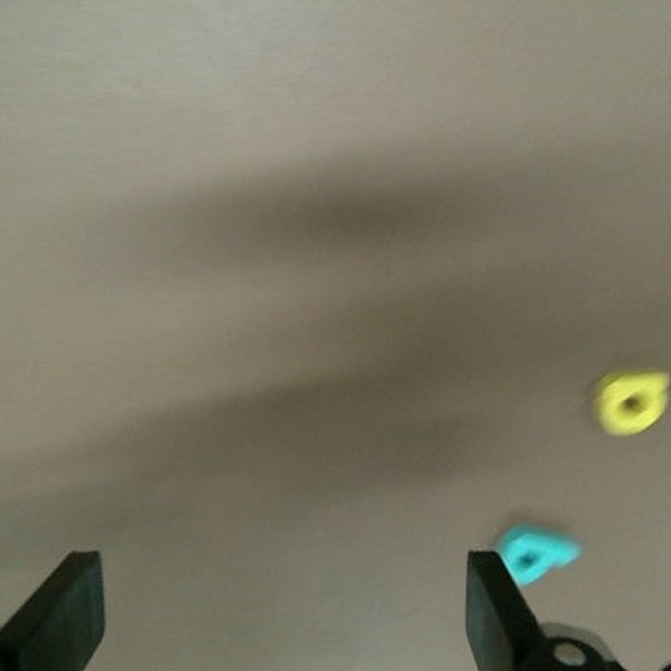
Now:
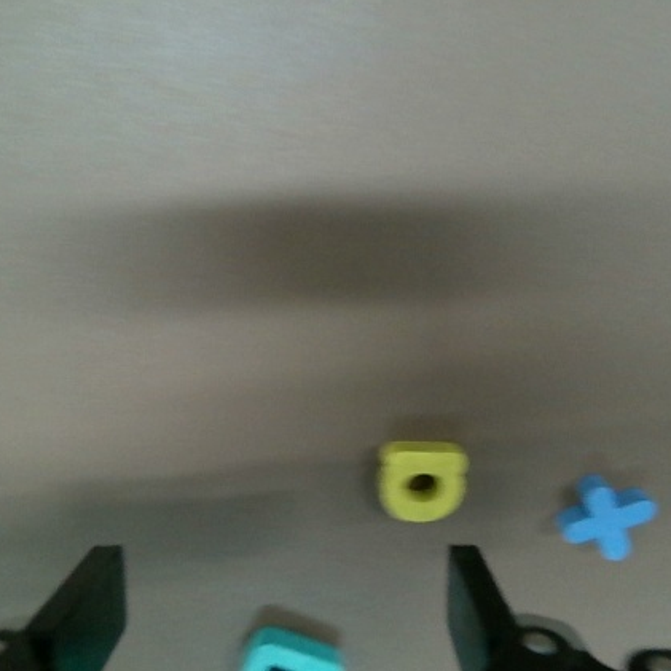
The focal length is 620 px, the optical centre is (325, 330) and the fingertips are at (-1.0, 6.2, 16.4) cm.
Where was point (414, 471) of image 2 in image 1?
[627, 395]
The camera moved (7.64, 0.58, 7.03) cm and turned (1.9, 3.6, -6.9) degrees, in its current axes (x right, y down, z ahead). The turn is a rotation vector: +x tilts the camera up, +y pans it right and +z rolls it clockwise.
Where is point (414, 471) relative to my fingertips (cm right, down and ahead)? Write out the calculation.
In image 1: (627, 395)
Lens distortion: small
Without the rotation = (627, 395) rotated by (-1.9, -3.6, 6.9) degrees = (571, 447)
Parallax in x = 571 − 414 = 157 px
Pixels from centre = 571 − 325 = 246 px
Depth = (focal length × move right − pixels from centre × move ahead) ÷ parallax = (620 × 7.64 − 246 × 7.03) ÷ 157 = (4736.8 − 1729.38) ÷ 157 = 3007.42 ÷ 157 = 19.2 cm
Right of the camera = (x − centre x) × depth ÷ focal length = (414 − 325) × 19.2 ÷ 620 = 2.8 cm
Down from the camera = (y − centre y) × depth ÷ focal length = (471 − 330) × 19.2 ÷ 620 = 4.4 cm
Offset = (right, down, depth) − fingertips = (2.8, 4.4, 19.2) − (-1.0, 6.2, 16.4) = (3.8, -1.8, 2.8) cm
Would closing now pinch that exact spot? no
